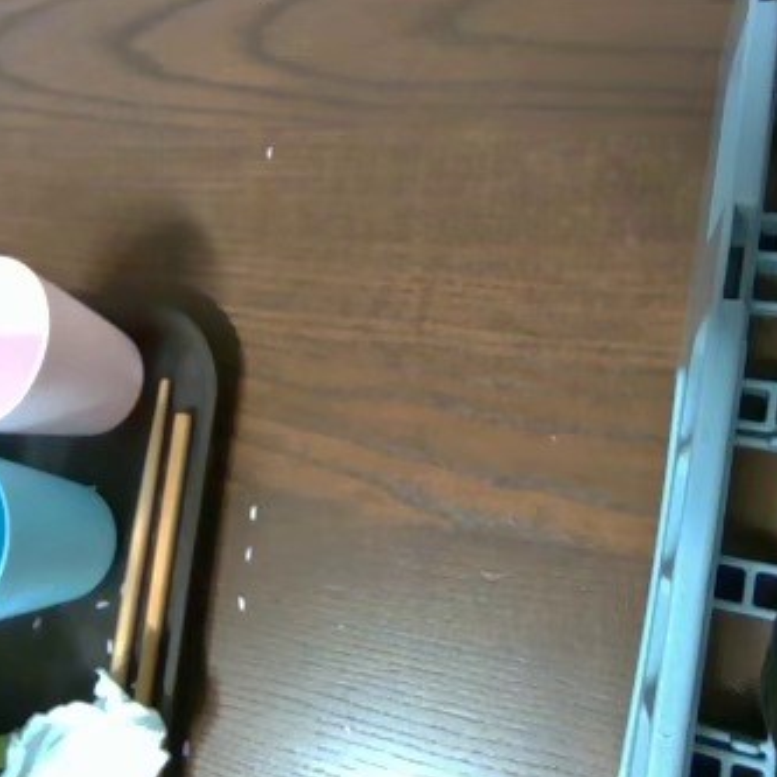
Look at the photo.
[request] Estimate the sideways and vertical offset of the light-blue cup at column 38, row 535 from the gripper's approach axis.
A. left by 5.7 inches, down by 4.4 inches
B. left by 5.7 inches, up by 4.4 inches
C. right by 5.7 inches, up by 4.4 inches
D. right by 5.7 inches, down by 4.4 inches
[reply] A
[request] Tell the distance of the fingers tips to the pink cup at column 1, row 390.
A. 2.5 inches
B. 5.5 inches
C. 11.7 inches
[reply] C
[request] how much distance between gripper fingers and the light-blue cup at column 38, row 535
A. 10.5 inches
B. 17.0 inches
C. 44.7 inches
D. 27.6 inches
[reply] A
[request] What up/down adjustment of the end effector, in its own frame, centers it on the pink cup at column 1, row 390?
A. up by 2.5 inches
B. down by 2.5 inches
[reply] B
